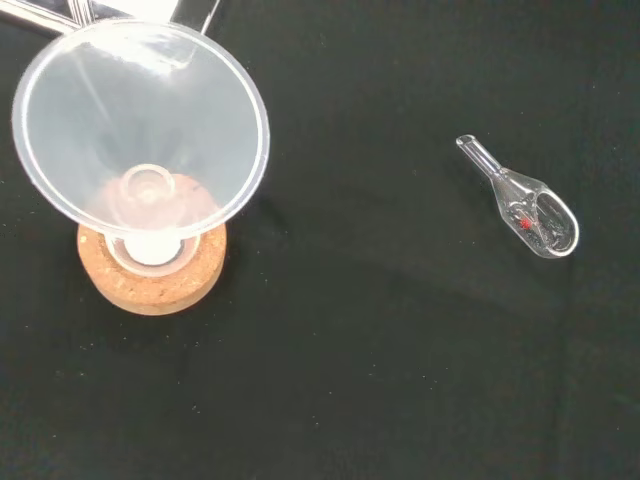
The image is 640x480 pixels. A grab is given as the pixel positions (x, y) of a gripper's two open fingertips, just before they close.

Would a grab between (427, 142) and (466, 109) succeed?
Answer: No

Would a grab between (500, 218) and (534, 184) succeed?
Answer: Yes

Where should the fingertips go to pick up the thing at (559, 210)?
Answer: [[496, 233], [552, 181]]

